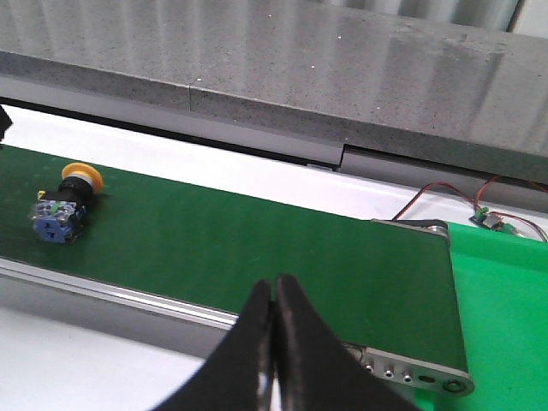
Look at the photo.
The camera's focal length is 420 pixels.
Which of these is closer to the viewer: the surface at (338, 346) or the surface at (110, 22)?
=> the surface at (338, 346)
What's the depth of the surface at (464, 306) in this frame? No need to be exact.
=> 443 mm
Is the surface at (34, 76) less than 500 mm out from the lens?
=> no
which is deeper the surface at (187, 372) or the surface at (215, 214)
=> the surface at (215, 214)
